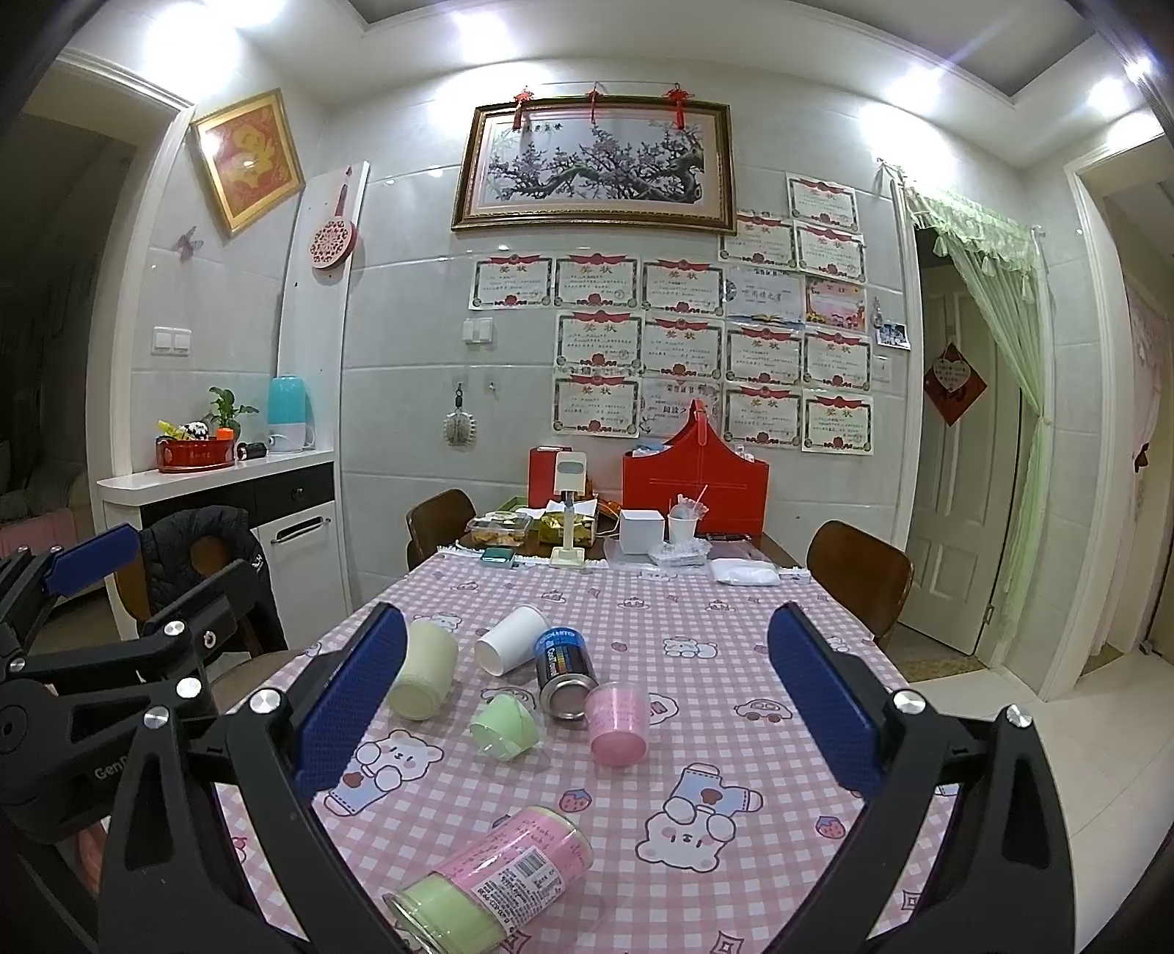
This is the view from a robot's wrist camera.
| true width of the white paper cup near column 507, row 643 | 6.0 cm |
| closer one (the white paper cup near column 507, row 643, the pink cup near column 617, row 707) | the pink cup |
| the white paper cup near column 507, row 643 ↔ the pink cup near column 617, row 707 distance | 18.2 cm |
